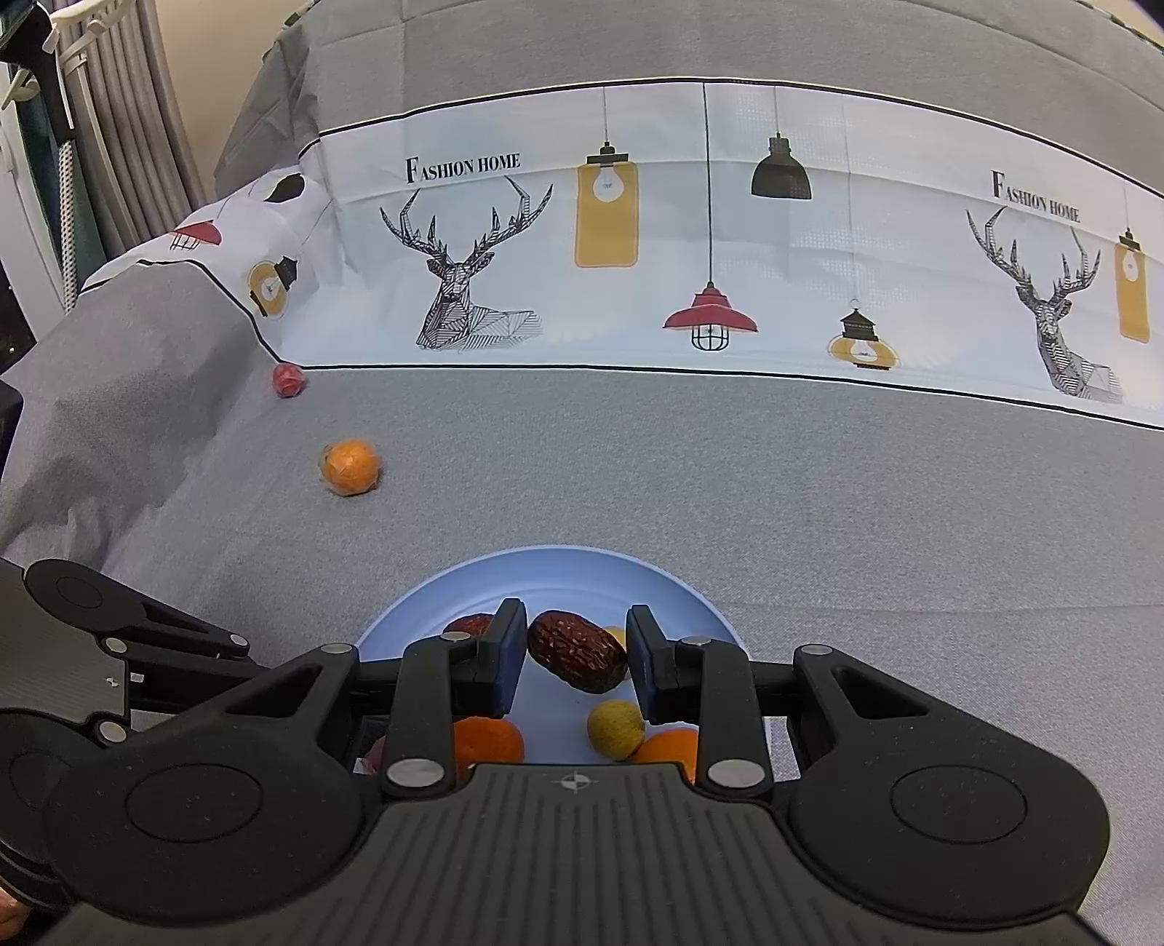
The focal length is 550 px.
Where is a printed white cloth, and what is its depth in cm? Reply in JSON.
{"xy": [728, 241], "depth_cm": 45.6}
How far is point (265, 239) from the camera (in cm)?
46.4
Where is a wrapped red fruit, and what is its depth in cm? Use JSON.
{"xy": [288, 380], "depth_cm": 45.5}
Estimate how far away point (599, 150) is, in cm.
46.0
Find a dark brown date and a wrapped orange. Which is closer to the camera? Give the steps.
Dark brown date: pixel (575, 650), depth ≈ 14.6 cm
Wrapped orange: pixel (351, 467), depth ≈ 35.2 cm
Depths: 14.6 < 35.2
Answer: dark brown date
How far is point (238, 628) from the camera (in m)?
0.288
